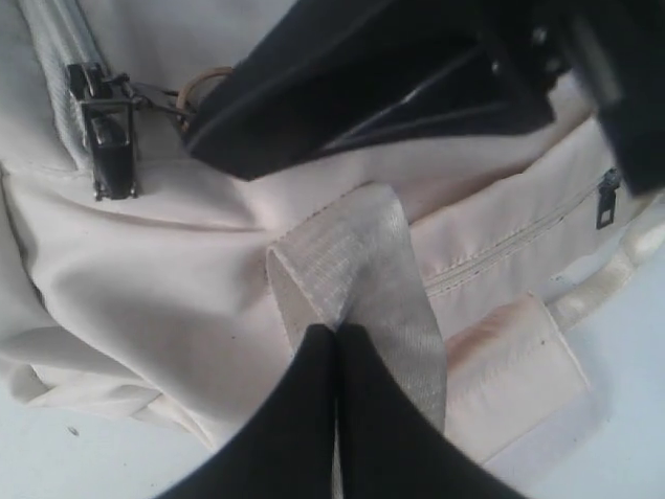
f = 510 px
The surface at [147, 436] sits 0.256 meters from the camera.
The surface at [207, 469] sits 0.066 meters from the camera.
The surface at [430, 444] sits 0.073 meters from the camera.
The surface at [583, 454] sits 0.312 meters from the camera.
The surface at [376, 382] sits 0.091 meters from the camera.
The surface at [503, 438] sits 0.301 meters from the camera.
